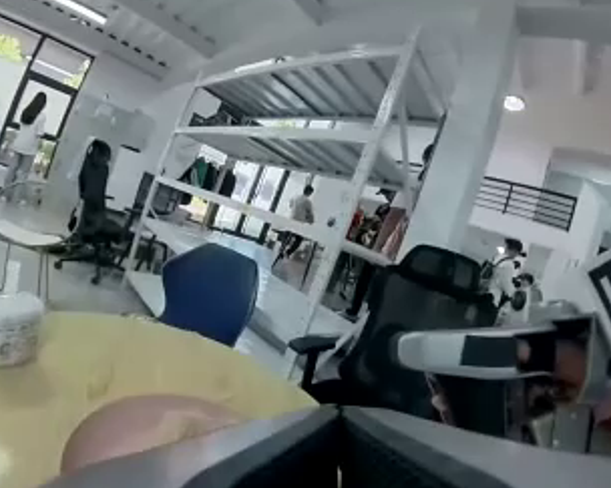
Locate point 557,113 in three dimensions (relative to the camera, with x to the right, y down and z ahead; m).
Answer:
(3.865, -2.104, 3.615)

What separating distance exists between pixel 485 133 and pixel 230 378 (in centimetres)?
150.5

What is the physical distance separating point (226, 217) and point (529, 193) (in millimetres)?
6416

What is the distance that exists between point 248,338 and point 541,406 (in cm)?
150.9

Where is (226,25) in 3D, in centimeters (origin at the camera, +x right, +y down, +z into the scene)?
(-97.8, -259.6, 315.6)

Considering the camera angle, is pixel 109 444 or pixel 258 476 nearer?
pixel 258 476

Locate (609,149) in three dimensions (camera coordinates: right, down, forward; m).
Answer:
(5.010, -1.663, 3.533)

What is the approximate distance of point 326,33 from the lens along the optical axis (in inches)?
92.58

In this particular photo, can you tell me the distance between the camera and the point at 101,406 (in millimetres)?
306

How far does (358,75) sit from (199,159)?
489.7 cm

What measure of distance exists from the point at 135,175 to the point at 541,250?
7.746 metres

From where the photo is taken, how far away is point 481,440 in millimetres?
66

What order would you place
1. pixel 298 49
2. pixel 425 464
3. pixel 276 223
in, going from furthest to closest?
1. pixel 298 49
2. pixel 276 223
3. pixel 425 464

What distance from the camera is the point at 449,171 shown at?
4.465 ft

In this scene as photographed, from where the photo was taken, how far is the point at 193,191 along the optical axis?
1.960m

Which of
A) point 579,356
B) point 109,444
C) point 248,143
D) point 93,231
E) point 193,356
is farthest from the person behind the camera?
point 93,231

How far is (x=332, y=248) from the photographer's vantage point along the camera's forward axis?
112.6 cm

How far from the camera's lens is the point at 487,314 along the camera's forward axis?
1.033 metres

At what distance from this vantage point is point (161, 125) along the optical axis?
498.1 cm

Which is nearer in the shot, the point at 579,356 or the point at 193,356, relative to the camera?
the point at 579,356

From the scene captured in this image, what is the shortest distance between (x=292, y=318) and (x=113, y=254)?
235.9 centimetres

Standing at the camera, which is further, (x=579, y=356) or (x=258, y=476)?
(x=579, y=356)

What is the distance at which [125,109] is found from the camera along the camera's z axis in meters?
4.516
